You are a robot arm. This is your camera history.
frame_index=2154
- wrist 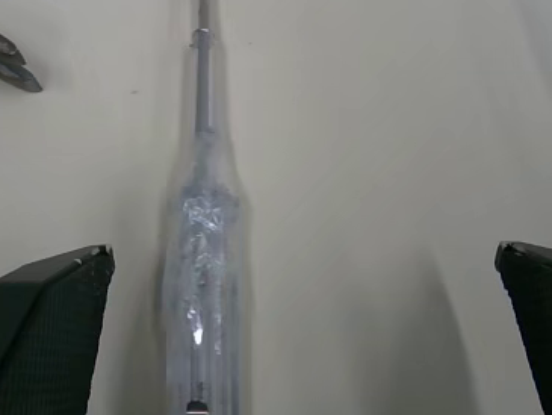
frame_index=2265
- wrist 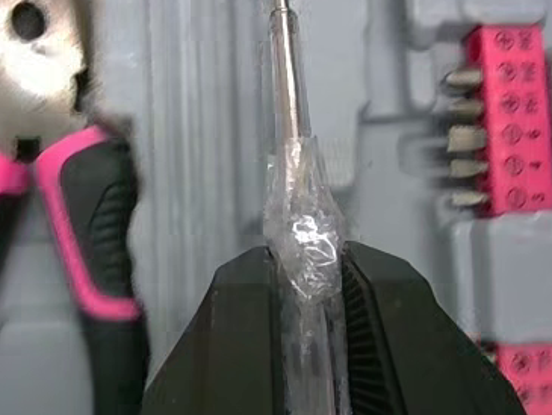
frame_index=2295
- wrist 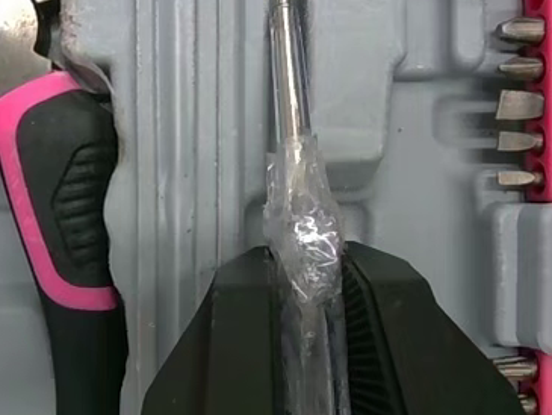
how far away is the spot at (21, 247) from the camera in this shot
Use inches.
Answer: 5 in.
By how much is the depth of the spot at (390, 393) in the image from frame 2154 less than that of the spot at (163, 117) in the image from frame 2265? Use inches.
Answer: 1 in.
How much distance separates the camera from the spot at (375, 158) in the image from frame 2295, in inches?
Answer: 5 in.
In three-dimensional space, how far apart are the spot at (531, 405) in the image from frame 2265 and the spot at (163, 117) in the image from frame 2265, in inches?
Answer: 4 in.
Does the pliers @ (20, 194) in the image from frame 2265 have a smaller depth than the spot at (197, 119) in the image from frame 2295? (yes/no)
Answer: No.
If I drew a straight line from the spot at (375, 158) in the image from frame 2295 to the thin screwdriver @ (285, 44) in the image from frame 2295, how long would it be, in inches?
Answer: 1 in.
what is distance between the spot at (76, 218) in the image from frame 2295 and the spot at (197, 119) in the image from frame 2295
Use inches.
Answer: 1 in.
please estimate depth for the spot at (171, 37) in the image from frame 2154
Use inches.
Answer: 6 in.
